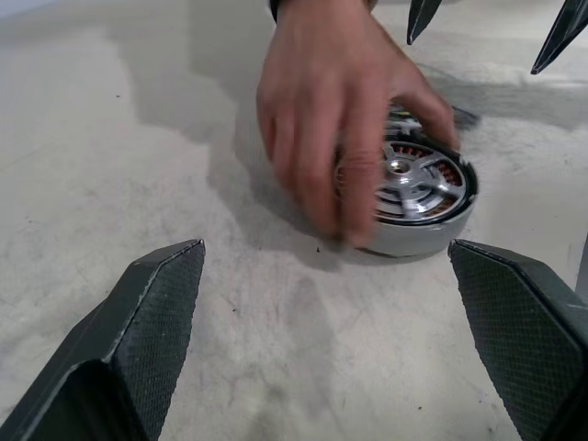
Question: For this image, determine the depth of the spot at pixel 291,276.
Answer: 20.1 centimetres

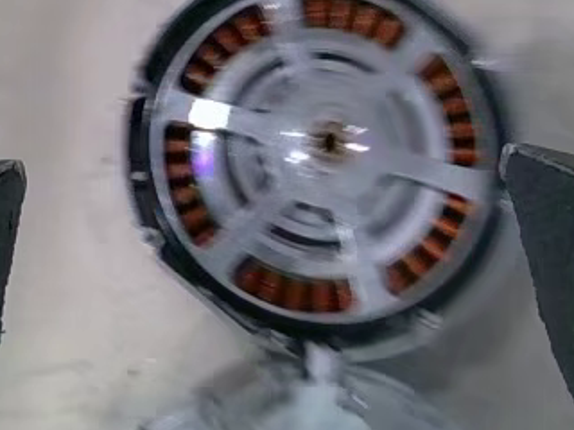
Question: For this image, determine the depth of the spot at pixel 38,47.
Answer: 18.0 centimetres

